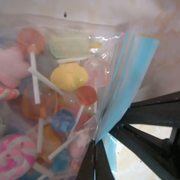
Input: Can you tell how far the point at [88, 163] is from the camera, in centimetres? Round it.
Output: About 7 cm.
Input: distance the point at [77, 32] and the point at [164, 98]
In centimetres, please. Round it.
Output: About 9 cm apart.
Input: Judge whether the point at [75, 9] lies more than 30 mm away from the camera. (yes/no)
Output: yes
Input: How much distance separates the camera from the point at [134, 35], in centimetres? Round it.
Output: That's 9 cm.
